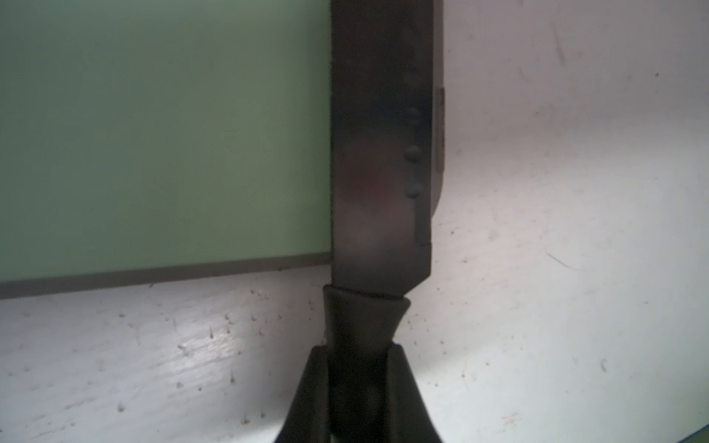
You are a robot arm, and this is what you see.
Prompt: Depth to the pale green rectangular cutting board near (166, 102), please. Report lengths in inches. Round it.
Response: The pale green rectangular cutting board near (166, 102) is at a depth of 3in.

Prompt: Which horizontal and vertical shift centers the end effector on the pale green rectangular cutting board near (166, 102)? Report lengths in inches. Round it.
Response: The alignment correction needed for the pale green rectangular cutting board near (166, 102) in the gripper's own frame is 2in to the left and 3in up.

